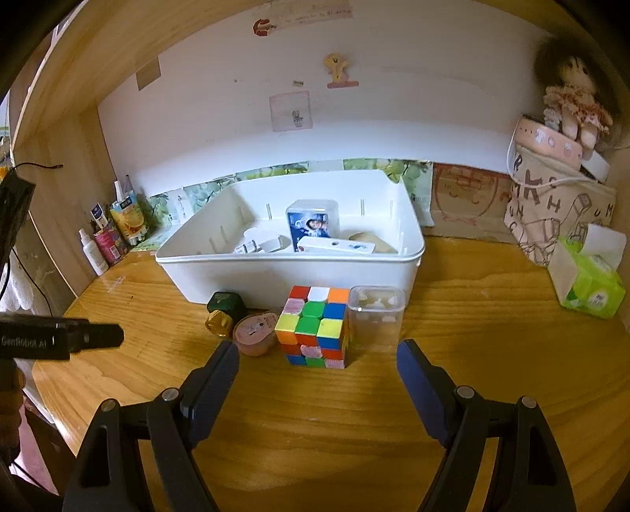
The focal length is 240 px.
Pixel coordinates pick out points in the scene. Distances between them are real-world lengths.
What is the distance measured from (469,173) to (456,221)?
0.09 m

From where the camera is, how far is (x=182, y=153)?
41.3cm

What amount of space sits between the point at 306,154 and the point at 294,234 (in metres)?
0.18

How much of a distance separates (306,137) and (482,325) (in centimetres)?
38.3

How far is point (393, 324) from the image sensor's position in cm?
20.0

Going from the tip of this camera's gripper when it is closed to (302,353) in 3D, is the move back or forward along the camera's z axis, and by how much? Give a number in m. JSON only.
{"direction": "forward", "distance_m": 0.076}

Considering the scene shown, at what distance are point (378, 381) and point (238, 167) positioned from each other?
1.426ft

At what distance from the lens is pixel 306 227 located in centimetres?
28.4

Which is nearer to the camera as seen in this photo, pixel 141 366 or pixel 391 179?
pixel 141 366

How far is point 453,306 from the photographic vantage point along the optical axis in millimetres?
250

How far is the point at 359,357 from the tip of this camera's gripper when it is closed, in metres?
0.11

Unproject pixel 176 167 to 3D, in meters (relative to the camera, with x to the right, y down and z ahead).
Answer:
(-0.322, -0.248, 0.438)

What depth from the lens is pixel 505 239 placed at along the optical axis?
0.33 metres

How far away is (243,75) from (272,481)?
0.54 m

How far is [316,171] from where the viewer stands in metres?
0.40

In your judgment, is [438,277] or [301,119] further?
[301,119]

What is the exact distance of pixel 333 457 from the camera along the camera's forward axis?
0.15 metres

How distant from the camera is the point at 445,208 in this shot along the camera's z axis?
1.286 feet

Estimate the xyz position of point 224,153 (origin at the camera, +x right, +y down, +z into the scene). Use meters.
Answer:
(-0.186, -0.243, 0.405)

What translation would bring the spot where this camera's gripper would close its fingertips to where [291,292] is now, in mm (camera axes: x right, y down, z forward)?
(-27, -24, 93)

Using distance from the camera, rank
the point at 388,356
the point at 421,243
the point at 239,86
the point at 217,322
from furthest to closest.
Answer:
the point at 239,86 > the point at 217,322 > the point at 388,356 > the point at 421,243

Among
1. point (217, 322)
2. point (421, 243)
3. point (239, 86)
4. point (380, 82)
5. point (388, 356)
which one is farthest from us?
point (239, 86)

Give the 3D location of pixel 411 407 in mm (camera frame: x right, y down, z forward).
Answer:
(78, 110, 175)

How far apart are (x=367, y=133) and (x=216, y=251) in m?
0.32

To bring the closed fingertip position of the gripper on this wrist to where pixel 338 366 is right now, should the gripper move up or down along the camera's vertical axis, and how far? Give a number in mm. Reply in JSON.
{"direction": "down", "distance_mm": 43}

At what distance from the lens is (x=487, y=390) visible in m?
0.17

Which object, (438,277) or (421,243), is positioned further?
(438,277)
